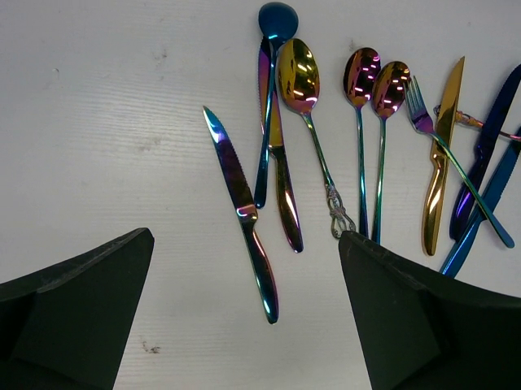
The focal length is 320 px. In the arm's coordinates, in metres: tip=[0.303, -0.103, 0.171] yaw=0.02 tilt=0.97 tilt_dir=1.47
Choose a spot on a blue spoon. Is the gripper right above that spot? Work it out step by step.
Blue spoon: pixel (278, 16)
Spot straight below the gripper: (222, 229)
Offset right in the image ≈ 0.048 m
Offset up in the image ≈ 0.206 m
Image right, in the arm's axes = (cos(yaw), sin(yaw)) = (cos(0.02), sin(0.02)) = (1.000, 0.020)
Image up, in the arm's axes = (-sin(yaw), cos(yaw)) = (-0.020, 1.000)
Move = offset right × image right + offset up × image up = 0.048 × (1.000, 0.020) + 0.206 × (-0.020, 1.000) = (0.044, 0.207) m
Goal = tip + move = (0.303, -0.103) + (0.044, 0.207) = (0.347, 0.104) m
Length of the move = √(0.044² + 0.207²) = 0.212 m
Lined up (within 0.02 m)? 0.212 ≥ 0.02, so no
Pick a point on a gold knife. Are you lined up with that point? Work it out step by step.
Gold knife: pixel (451, 93)
Spot straight below the gripper: (222, 229)
Offset right in the image ≈ 0.241 m
Offset up in the image ≈ 0.146 m
Image right, in the arm's axes = (cos(yaw), sin(yaw)) = (cos(0.02), sin(0.02)) = (1.000, 0.020)
Image up, in the arm's axes = (-sin(yaw), cos(yaw)) = (-0.020, 1.000)
Move = offset right × image right + offset up × image up = 0.241 × (1.000, 0.020) + 0.146 × (-0.020, 1.000) = (0.238, 0.151) m
Goal = tip + move = (0.303, -0.103) + (0.238, 0.151) = (0.541, 0.048) m
Length of the move = √(0.238² + 0.151²) = 0.282 m
Lined up (within 0.02 m)? 0.282 ≥ 0.02, so no
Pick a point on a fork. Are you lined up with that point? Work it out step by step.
Fork: pixel (422, 121)
Spot straight below the gripper: (222, 229)
Offset right in the image ≈ 0.205 m
Offset up in the image ≈ 0.115 m
Image right, in the arm's axes = (cos(yaw), sin(yaw)) = (cos(0.02), sin(0.02)) = (1.000, 0.020)
Image up, in the arm's axes = (-sin(yaw), cos(yaw)) = (-0.020, 1.000)
Move = offset right × image right + offset up × image up = 0.205 × (1.000, 0.020) + 0.115 × (-0.020, 1.000) = (0.203, 0.119) m
Goal = tip + move = (0.303, -0.103) + (0.203, 0.119) = (0.506, 0.016) m
Length of the move = √(0.203² + 0.119²) = 0.235 m
Lined up (within 0.02 m)? 0.235 ≥ 0.02, so no
